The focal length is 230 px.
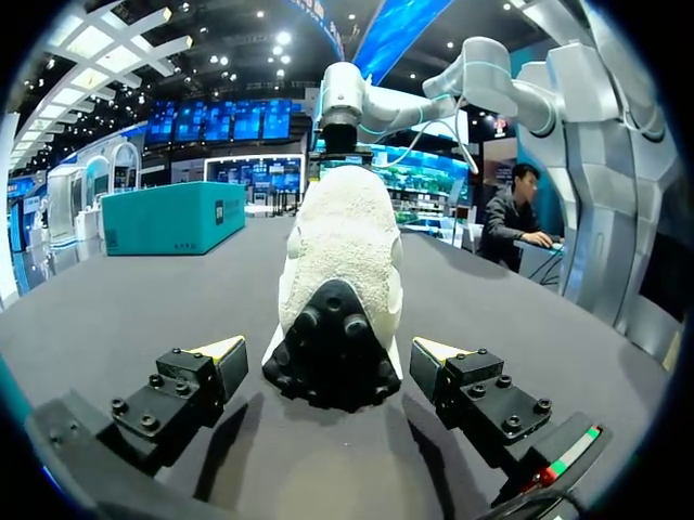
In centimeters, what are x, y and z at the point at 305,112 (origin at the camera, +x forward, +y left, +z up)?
(464.6, 83.2, 353.3)

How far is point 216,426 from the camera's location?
87 millimetres

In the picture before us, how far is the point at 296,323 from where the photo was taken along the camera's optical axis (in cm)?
9.6

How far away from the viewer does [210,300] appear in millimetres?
225

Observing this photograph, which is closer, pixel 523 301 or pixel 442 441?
pixel 442 441

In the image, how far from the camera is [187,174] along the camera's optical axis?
435.1cm

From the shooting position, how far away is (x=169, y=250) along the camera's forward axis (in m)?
0.36

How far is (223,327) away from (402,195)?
2.83 metres

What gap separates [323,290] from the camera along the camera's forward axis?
9.5 cm

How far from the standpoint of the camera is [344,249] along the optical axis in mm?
100

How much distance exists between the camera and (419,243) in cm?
58.7

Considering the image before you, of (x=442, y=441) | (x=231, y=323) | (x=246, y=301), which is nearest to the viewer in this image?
(x=442, y=441)

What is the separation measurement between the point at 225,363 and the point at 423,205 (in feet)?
9.85

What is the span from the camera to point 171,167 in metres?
4.12

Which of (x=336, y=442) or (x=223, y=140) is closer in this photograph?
(x=336, y=442)

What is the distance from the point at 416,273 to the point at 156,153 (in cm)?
622.9

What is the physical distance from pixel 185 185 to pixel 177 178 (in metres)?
5.66

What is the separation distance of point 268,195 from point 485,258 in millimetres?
4992

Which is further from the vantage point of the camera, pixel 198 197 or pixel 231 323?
pixel 198 197

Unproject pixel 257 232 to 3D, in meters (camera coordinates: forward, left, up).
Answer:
(0.634, 0.239, 0.079)

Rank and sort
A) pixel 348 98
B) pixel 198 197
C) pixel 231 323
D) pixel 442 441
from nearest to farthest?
pixel 442 441, pixel 231 323, pixel 198 197, pixel 348 98

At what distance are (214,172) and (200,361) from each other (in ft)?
19.54

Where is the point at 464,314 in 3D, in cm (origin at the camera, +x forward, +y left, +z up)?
(22.2, -13.8, -6.1)
